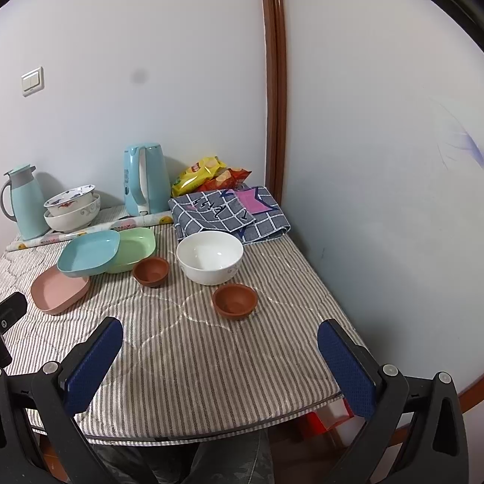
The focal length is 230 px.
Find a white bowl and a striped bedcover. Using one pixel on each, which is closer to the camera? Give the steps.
White bowl: at (208, 256), depth: about 45.6 cm
Striped bedcover: at (192, 375), depth: about 28.5 cm
Depths: 28.5 < 45.6
Closer to the camera: striped bedcover
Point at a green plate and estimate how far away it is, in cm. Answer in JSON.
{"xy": [138, 242], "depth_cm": 53.9}
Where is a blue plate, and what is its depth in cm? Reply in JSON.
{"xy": [88, 254], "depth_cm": 44.8}
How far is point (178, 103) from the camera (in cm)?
59.7
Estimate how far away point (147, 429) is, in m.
0.22
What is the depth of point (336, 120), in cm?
42.1
